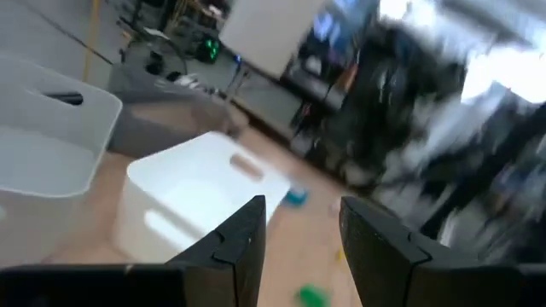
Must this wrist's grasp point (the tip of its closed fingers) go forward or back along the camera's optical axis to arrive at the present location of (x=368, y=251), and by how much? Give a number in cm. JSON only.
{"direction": "back", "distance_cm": 3.0}

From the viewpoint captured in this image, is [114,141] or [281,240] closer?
[114,141]

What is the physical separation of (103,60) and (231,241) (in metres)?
2.97

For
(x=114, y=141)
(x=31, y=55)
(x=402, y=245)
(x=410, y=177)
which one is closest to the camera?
(x=402, y=245)

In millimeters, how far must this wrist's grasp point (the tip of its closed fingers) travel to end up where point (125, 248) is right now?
221

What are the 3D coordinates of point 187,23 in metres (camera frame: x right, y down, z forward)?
(-1.170, -1.776, 3.653)

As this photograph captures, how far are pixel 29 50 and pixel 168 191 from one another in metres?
2.49

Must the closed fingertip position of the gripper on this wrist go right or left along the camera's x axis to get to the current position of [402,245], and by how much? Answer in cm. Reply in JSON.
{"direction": "right", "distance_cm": 2.1}

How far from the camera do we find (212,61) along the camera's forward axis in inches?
157.97

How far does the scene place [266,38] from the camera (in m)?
0.55

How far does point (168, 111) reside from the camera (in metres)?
0.53

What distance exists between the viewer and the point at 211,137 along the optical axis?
0.40 metres

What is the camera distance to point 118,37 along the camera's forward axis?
121.30 inches

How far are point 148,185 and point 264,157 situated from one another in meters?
0.36

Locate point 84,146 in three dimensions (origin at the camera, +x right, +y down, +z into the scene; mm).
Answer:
(-241, -13, 345)

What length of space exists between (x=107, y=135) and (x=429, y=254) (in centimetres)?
33.4

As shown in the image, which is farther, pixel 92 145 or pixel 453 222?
pixel 453 222

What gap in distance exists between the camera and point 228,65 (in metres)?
4.31

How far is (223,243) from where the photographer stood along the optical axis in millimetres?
67

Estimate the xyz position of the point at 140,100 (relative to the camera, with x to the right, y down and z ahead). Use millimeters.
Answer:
(-245, -103, 499)

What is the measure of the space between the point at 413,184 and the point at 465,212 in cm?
14.7

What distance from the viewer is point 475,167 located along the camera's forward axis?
2.279ft

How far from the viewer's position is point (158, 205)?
226mm

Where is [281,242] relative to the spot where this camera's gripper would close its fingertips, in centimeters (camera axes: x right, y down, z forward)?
(0.0, 10.8, 29.9)

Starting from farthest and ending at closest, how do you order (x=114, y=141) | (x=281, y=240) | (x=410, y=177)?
(x=410, y=177), (x=281, y=240), (x=114, y=141)

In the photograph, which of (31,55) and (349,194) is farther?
(31,55)

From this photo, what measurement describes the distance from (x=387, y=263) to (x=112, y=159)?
1.246ft
